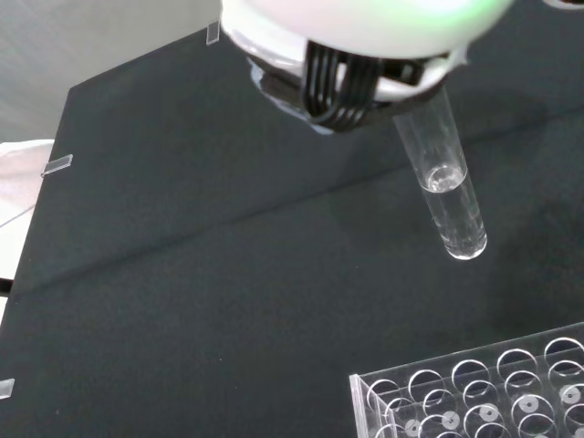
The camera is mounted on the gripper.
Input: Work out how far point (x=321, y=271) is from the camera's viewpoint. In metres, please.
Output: Measured from the camera, point (x=321, y=271) is 0.457 metres away.
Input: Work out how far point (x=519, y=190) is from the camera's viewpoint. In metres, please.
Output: Measured from the camera, point (x=519, y=190) is 0.424 metres away.
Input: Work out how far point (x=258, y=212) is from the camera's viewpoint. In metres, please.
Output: Measured from the camera, point (x=258, y=212) is 0.521 metres away.
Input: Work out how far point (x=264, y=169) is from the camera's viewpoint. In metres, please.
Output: Measured from the camera, point (x=264, y=169) is 0.549 metres away.
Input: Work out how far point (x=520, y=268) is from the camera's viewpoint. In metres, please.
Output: Measured from the camera, point (x=520, y=268) is 0.392 metres away.
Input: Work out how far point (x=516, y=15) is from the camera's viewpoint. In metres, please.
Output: Measured from the camera, point (x=516, y=15) is 0.522 metres away.
